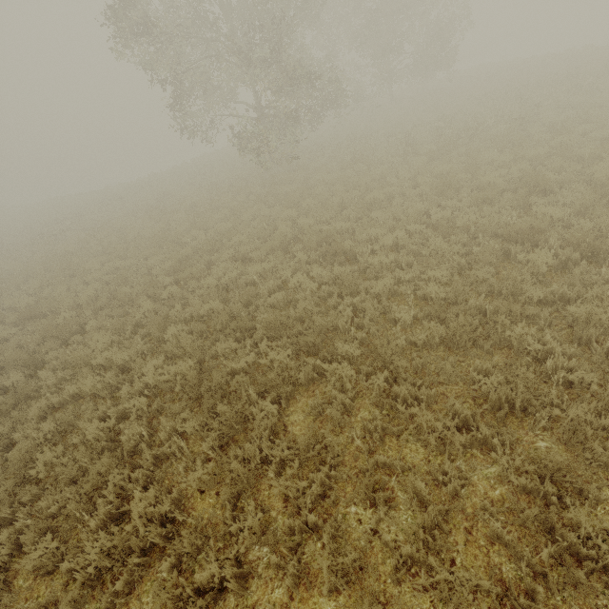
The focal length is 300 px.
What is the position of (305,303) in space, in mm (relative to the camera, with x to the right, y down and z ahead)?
(32, -32, 6738)

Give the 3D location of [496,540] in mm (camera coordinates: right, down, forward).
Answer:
(2013, 2473, 3197)

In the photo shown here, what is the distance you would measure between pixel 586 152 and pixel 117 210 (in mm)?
25979

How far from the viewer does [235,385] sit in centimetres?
562

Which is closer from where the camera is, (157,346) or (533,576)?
(533,576)

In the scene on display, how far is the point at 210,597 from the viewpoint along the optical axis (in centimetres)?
332

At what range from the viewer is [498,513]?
11.2 ft

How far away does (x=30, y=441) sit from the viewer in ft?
19.0

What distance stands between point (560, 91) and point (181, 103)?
18.4 metres

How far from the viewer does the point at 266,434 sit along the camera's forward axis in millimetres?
4352

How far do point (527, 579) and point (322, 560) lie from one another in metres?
1.99

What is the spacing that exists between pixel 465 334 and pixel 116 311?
9.42 metres

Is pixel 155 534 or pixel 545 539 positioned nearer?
pixel 545 539

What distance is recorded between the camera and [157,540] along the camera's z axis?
385 centimetres

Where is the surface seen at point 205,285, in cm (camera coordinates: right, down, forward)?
(-279, -52, 855)

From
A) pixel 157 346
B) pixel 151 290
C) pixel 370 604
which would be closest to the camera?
pixel 370 604

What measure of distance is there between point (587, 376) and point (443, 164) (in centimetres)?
906

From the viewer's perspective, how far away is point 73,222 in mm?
21984

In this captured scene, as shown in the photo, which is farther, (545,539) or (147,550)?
(147,550)

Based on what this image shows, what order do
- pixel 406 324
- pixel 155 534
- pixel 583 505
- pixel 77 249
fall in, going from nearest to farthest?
pixel 583 505 → pixel 155 534 → pixel 406 324 → pixel 77 249

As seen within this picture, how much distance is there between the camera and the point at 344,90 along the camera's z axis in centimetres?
1784

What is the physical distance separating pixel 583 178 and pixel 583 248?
4.11 metres

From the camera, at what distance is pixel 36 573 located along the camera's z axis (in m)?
4.00
